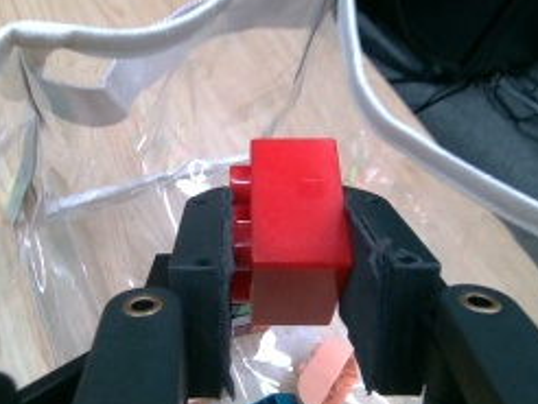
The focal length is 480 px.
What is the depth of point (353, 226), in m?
0.090
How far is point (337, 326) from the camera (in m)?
0.331
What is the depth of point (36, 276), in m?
0.300
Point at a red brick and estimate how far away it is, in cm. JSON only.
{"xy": [291, 228], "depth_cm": 9.5}
